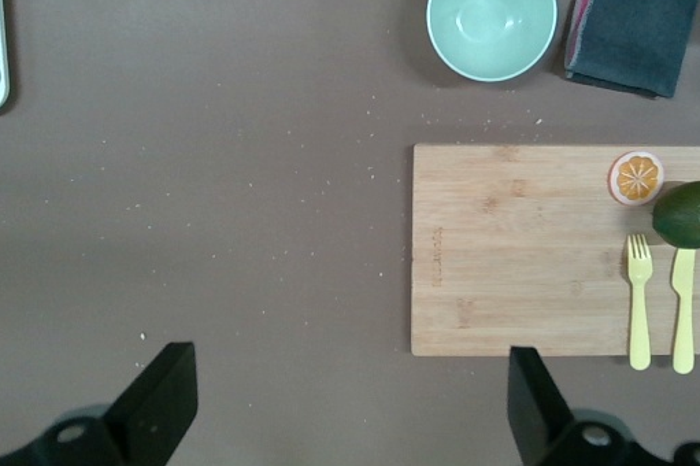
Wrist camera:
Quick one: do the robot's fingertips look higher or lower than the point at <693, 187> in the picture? Lower
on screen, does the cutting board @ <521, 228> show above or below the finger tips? Above
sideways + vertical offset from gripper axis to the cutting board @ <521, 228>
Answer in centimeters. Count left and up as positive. (-15.1, -5.3)
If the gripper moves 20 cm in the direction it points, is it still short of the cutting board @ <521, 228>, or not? Yes
